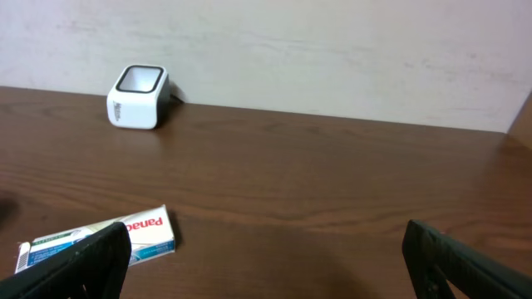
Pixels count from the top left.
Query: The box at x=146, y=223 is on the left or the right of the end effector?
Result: Left.
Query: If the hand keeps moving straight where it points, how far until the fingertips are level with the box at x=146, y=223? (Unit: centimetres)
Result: About 14.0 centimeters.
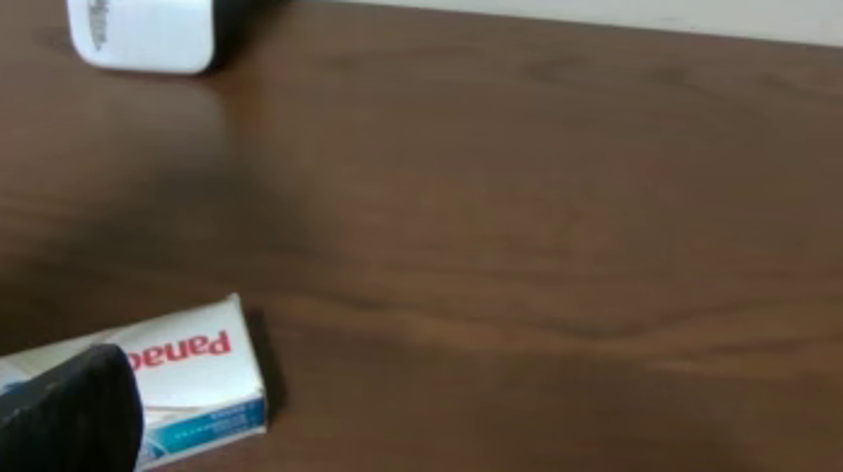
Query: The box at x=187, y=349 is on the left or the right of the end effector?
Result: Left.
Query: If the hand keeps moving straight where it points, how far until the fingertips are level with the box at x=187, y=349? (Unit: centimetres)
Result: About 14.0 centimeters.
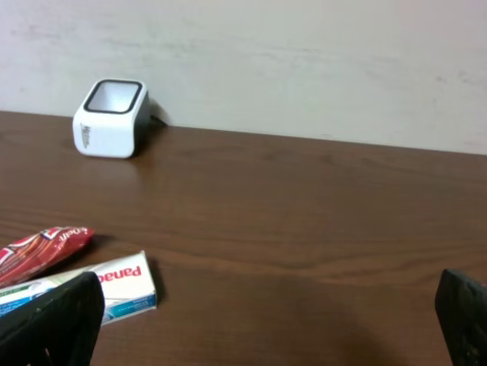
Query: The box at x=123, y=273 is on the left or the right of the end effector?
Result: Left.
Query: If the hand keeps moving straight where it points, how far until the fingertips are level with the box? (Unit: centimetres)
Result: About 14.0 centimeters.
